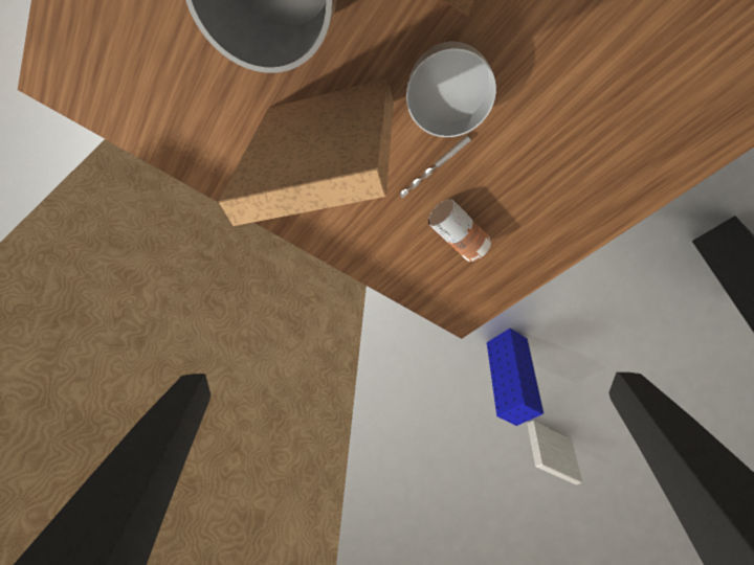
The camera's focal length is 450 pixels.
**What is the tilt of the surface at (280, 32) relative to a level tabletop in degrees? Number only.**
80

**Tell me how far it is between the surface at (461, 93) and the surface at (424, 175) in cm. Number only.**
8.1

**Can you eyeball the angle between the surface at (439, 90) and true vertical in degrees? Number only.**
90

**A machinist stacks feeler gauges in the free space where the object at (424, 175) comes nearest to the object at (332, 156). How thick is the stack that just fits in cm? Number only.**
6.5

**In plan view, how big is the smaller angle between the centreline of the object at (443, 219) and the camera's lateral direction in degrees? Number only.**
46

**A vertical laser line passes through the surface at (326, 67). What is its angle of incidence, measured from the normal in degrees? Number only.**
0

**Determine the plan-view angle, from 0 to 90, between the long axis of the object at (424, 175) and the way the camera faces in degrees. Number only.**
39

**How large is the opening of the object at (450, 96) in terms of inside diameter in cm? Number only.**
6.6

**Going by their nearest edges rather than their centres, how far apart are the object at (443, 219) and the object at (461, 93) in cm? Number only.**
7.3

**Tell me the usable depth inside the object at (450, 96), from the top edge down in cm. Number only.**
2.0

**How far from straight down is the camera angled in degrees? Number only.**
45

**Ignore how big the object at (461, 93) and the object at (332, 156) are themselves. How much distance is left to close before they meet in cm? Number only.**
1.3

